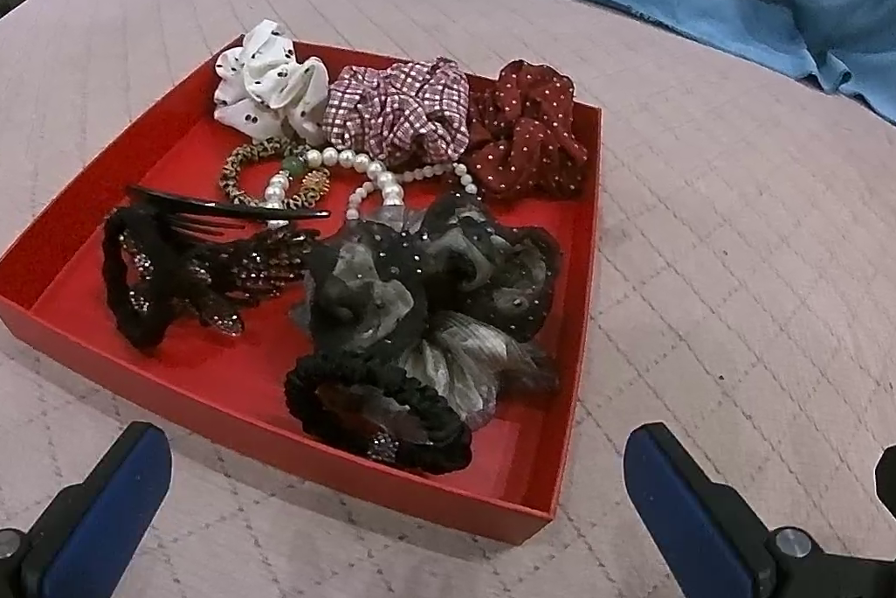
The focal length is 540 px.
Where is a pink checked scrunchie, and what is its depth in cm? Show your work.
Location: (405, 112)
Edge pixels: (321, 122), (467, 108)
Size in the image = sqrt((467 - 321)^2 + (122 - 108)^2) = 147 px
True size ≈ 7.5 cm
Distance = focal length * true size / size in the image = 540 * 7.5 / 147 = 27.6 cm
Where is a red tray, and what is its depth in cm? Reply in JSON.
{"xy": [202, 380], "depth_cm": 19.5}
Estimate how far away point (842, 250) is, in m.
0.271
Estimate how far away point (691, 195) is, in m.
0.293
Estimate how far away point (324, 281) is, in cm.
17.4
